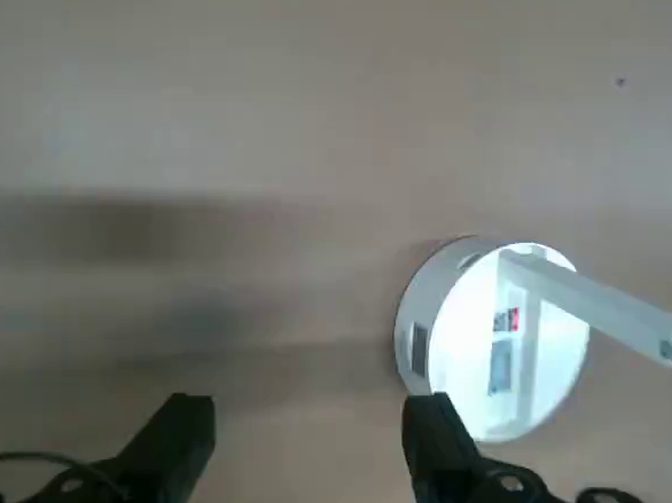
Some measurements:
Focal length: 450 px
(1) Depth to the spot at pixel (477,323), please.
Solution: 23.5 cm
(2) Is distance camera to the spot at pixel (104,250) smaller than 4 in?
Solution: no
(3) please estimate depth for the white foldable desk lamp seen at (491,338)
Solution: 24.1 cm
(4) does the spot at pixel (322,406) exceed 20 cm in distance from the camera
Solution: yes
